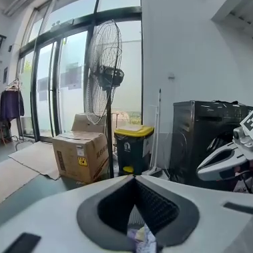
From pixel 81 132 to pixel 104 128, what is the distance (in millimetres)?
283

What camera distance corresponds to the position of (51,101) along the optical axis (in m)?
1.773

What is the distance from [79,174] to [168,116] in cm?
125.2

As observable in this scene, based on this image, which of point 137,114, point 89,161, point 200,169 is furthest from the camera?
point 137,114

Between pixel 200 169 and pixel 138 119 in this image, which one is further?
pixel 138 119

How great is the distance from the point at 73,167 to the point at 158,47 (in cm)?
175.2

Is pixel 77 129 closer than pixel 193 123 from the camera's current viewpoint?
No

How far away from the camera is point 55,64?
5.319 feet

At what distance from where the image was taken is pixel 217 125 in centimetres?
49.9

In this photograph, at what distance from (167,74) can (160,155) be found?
103.2 cm

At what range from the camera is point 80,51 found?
1546mm

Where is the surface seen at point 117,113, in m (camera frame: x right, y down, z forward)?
(-0.130, -0.200, 1.493)

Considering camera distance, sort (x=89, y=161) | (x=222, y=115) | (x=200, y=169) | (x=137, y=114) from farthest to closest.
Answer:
(x=137, y=114), (x=89, y=161), (x=222, y=115), (x=200, y=169)

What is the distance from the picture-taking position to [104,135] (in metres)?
1.205

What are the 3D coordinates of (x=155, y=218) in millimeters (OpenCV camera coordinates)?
(23, 75, 63)

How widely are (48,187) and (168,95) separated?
173.5cm

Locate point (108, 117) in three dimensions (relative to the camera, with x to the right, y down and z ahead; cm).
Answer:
(-14.7, -7.1, 81.2)

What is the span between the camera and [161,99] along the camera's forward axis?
1218 millimetres

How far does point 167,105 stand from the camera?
1.216 metres

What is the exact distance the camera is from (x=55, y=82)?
168.5 cm

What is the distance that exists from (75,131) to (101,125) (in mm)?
364

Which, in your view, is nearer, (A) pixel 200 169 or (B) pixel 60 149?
(A) pixel 200 169

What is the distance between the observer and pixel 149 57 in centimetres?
113.3
